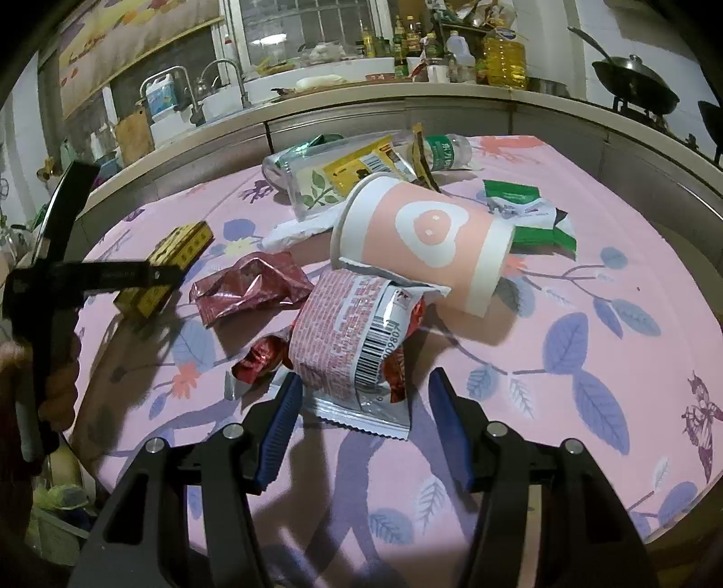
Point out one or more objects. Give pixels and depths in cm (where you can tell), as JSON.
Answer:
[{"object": "pink paper cup", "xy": [429, 244], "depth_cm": 11.9}, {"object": "green packet", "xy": [529, 213], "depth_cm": 16.9}, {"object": "kitchen counter", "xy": [406, 90], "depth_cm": 56.9}, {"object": "crumpled dark red foil", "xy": [249, 290], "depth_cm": 16.3}, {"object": "barcode", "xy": [374, 352], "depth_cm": 10.4}, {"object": "water bottle", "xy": [445, 152]}]

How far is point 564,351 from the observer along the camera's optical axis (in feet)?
0.40

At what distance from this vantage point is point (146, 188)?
56.9 centimetres

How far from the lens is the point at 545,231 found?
6.32 inches

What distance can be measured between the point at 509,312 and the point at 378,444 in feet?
0.33

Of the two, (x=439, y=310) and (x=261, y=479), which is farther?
(x=439, y=310)

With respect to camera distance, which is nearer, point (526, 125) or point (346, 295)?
point (346, 295)

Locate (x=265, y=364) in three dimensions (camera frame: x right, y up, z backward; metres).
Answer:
(-0.049, -0.027, -0.131)

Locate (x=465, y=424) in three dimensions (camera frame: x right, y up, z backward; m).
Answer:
(0.033, -0.037, -0.080)

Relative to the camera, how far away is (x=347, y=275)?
123 mm

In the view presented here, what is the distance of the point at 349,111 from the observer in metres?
0.59

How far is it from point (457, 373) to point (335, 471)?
2.88 inches

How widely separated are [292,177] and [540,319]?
0.21 meters

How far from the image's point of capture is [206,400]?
0.14 metres

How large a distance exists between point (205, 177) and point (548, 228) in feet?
2.58

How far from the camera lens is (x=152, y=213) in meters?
0.46

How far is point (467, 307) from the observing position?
12.4cm

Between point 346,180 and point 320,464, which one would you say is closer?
point 320,464
